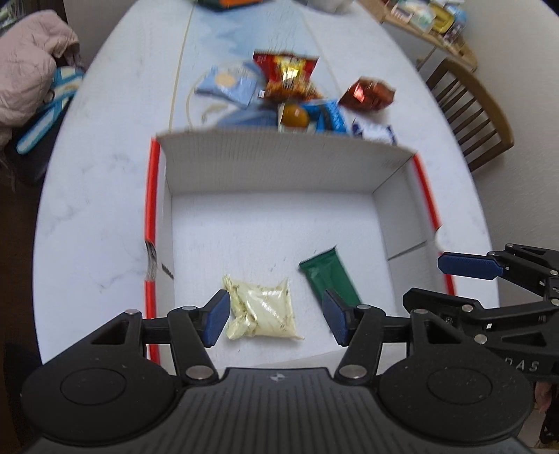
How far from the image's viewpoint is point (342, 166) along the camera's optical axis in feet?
0.946

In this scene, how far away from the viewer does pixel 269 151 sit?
0.247 m

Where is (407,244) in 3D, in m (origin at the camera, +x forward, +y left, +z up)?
(0.288, -0.158, -0.014)

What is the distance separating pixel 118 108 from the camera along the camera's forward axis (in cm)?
31.5

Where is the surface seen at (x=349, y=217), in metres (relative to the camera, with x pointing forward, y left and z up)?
(0.339, -0.096, 0.021)

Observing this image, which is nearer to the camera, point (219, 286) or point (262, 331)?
point (262, 331)

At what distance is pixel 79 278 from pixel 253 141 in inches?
9.78

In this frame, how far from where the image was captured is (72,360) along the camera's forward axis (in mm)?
51

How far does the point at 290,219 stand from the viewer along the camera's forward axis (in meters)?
0.318

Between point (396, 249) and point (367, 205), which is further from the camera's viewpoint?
point (367, 205)

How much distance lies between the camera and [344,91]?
0.434 meters

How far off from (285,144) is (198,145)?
0.270 feet

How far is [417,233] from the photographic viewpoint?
27.1 cm

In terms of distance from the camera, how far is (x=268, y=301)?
0.806 ft

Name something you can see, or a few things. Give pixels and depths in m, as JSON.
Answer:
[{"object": "light blue packet", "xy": [229, 89], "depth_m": 0.353}, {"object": "red chip bag", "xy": [288, 75], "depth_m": 0.331}, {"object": "dark green wrapped bar", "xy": [330, 276], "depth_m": 0.296}, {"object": "white cardboard box", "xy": [273, 164], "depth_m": 0.269}, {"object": "brown foil bag", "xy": [369, 94], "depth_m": 0.377}, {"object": "white counter", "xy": [105, 196], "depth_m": 0.273}]

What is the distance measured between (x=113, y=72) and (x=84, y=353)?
49.0 cm

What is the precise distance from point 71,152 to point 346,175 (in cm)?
38.4

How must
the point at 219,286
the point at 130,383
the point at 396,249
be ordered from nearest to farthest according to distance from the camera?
the point at 130,383
the point at 219,286
the point at 396,249
